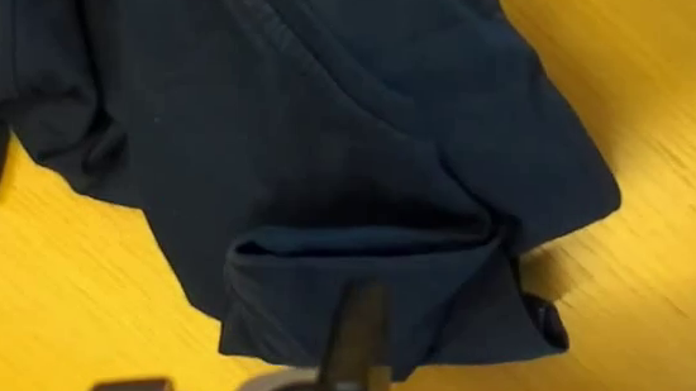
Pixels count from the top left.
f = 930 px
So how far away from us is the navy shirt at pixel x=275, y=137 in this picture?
0.339 m.
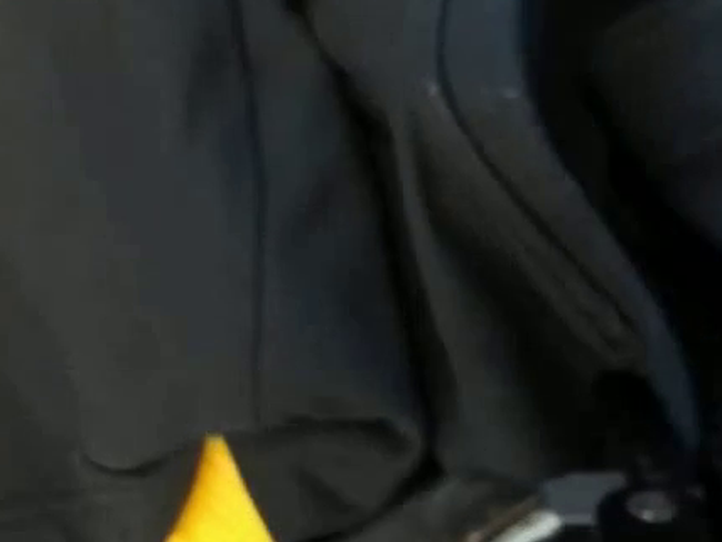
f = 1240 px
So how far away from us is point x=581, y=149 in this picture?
0.176 m.
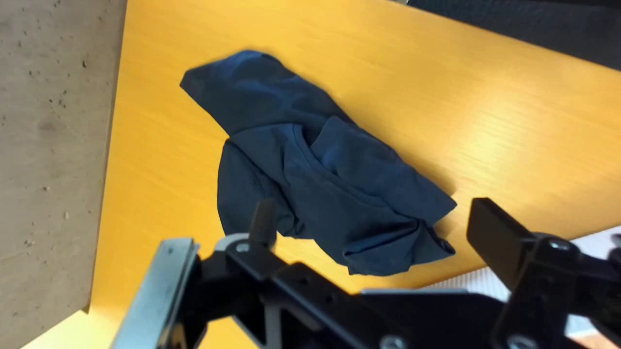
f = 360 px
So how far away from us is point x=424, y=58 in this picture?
0.420 m.
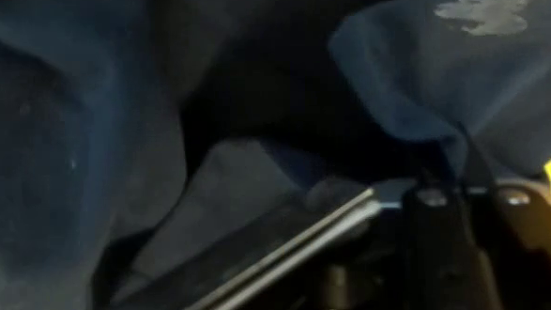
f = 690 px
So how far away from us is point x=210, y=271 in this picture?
0.110 m.
